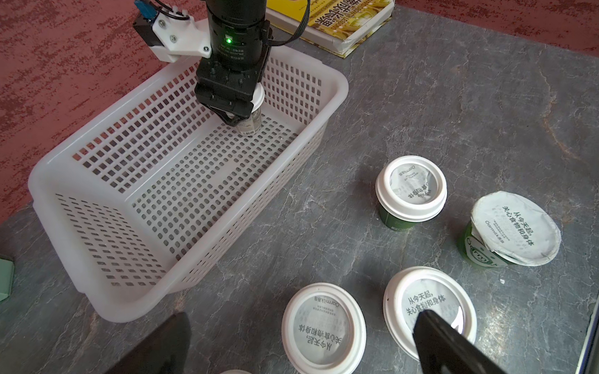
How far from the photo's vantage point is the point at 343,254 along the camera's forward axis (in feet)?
0.981

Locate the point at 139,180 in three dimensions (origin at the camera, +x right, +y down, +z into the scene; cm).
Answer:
(-25.8, -1.0, 38.1)

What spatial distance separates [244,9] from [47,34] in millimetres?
360

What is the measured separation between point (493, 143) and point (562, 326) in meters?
0.227

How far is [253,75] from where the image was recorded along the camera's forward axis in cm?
28.1

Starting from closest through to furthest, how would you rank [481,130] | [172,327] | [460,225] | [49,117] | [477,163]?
[172,327] < [460,225] < [477,163] < [481,130] < [49,117]

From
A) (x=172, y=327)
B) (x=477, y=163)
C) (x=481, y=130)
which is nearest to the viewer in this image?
(x=172, y=327)

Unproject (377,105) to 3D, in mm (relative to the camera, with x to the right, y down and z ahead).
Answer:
(138, -136, 416)

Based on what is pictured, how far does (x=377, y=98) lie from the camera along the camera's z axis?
16.70 inches

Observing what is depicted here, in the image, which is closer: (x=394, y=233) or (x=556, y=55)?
(x=394, y=233)

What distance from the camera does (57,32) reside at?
1.179 ft

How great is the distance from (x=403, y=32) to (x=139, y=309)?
0.623m

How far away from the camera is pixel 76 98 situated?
0.413 m

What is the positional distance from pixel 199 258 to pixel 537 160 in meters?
0.451

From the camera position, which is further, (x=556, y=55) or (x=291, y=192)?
(x=556, y=55)

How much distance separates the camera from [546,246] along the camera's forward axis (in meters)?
0.212

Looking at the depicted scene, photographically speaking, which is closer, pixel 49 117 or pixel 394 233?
pixel 394 233

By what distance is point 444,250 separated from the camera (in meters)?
0.284

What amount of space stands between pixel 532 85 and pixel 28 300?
829 mm

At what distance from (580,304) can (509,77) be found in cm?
34.5

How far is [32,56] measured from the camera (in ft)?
1.160

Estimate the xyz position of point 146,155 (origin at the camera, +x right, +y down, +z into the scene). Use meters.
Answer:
(-0.246, -0.048, 0.381)

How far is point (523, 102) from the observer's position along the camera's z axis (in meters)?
0.375
